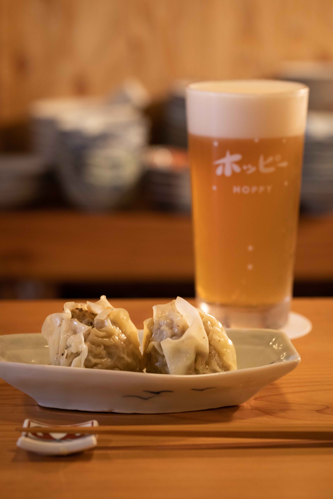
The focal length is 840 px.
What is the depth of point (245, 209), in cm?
50.7
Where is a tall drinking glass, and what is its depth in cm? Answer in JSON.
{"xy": [246, 195], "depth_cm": 50.4}
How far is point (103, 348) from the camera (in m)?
0.426
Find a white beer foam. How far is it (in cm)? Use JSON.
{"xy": [247, 109], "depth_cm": 49.2}
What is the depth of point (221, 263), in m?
0.520
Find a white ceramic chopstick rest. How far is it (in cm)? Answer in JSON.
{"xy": [56, 440], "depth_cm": 39.0}
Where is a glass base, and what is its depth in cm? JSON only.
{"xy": [248, 315], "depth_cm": 51.7}
